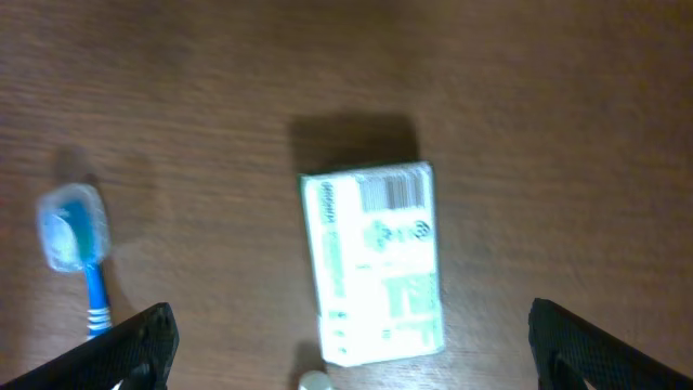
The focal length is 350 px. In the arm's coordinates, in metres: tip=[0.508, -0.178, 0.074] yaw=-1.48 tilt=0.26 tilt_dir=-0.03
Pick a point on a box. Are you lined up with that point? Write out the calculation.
Box: pixel (369, 205)
Spot straight below the gripper: (339, 256)
Error right in the picture ≈ 0.012 m
Error up in the picture ≈ 0.022 m
Picture right, in the arm's axes = (cos(yaw), sin(yaw)) = (cos(-1.48), sin(-1.48)) = (0.091, -0.996)
Picture up, in the arm's axes = (-sin(yaw), cos(yaw)) = (0.996, 0.091)
Move = error right × picture right + error up × picture up = 0.012 × (0.091, -0.996) + 0.022 × (0.996, 0.091) = (0.023, -0.010) m
Goal = tip + move = (0.508, -0.178) + (0.023, -0.010) = (0.531, -0.188) m
Length of the move = √(0.023² + (-0.010)²) = 0.025 m
Lined up (within 0.02 m)? 0.025 ≥ 0.02, so no
